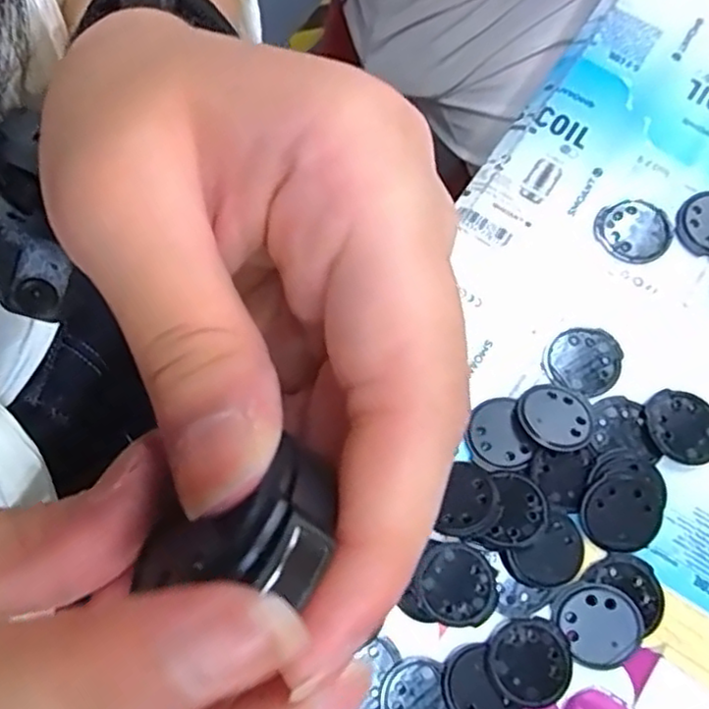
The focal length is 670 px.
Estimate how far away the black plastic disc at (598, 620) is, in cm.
24.1
